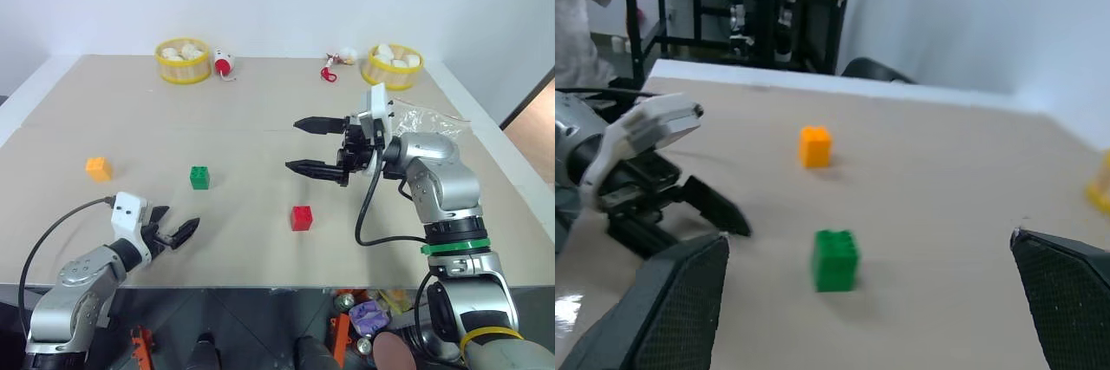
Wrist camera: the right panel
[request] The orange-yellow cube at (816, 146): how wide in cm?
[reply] My estimate is 3.6 cm.
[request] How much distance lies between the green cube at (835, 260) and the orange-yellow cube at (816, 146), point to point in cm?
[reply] My estimate is 19.9 cm.
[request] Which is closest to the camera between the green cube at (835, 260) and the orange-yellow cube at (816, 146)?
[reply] The green cube, it seems.
